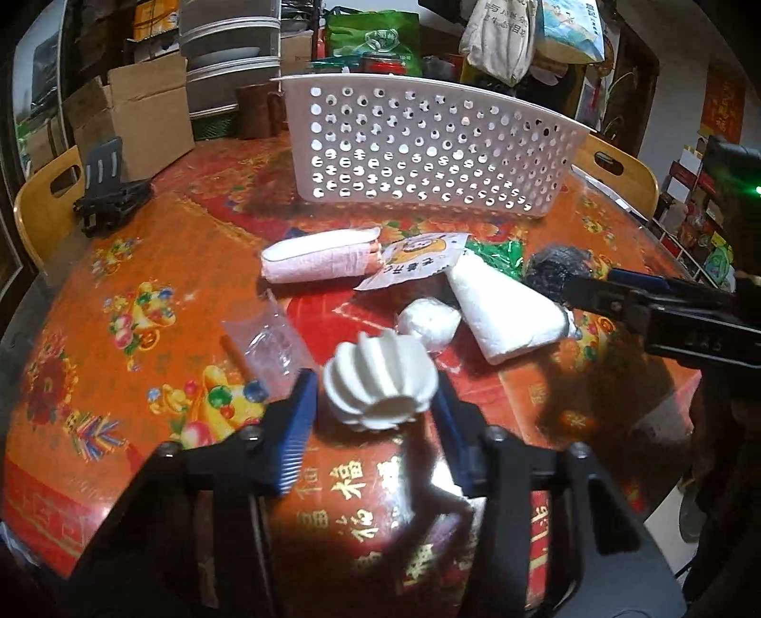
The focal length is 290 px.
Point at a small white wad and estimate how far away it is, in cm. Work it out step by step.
Pixel: (428, 323)
Endpoints: (406, 306), (453, 338)
Apparent size = √((453 - 406)² + (338 - 306)²) = 57 px
Actual size ≈ 2.9 cm
Distance = focal length × actual size / apparent size = 290 × 2.9 / 57 = 14.8 cm
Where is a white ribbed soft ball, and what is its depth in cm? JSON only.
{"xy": [381, 383], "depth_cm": 9.6}
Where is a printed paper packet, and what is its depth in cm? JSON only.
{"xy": [414, 262], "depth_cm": 16.8}
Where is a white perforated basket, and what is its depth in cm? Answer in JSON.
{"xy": [428, 148], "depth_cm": 21.2}
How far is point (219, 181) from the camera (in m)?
0.314
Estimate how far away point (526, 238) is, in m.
0.255
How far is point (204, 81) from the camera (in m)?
0.396
